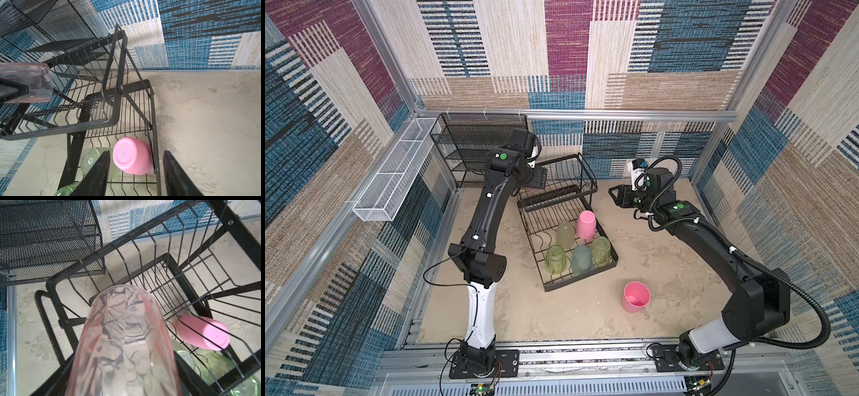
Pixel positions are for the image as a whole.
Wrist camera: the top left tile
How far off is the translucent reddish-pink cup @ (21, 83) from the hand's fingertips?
Approx. 10.4 inches.

